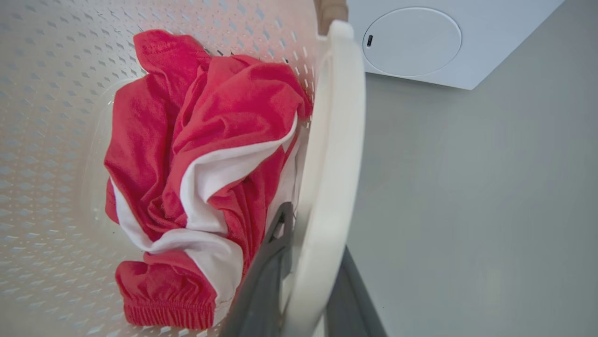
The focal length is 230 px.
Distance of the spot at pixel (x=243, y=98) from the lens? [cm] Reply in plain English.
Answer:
The spot at pixel (x=243, y=98) appears at a camera distance of 11.7 cm.
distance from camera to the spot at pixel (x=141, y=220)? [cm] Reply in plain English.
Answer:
The spot at pixel (x=141, y=220) has a depth from the camera of 14.7 cm.
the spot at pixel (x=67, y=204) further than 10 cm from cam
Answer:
Yes.
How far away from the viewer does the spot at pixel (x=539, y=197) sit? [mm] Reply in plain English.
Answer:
The estimated depth of the spot at pixel (x=539, y=197) from the camera is 179 mm.
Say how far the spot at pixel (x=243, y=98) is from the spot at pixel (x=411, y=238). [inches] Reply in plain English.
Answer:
Straight-line distance, the spot at pixel (x=243, y=98) to the spot at pixel (x=411, y=238): 6.8 in.
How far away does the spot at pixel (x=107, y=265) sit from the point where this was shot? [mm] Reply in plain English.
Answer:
The spot at pixel (x=107, y=265) lies at roughly 200 mm from the camera.
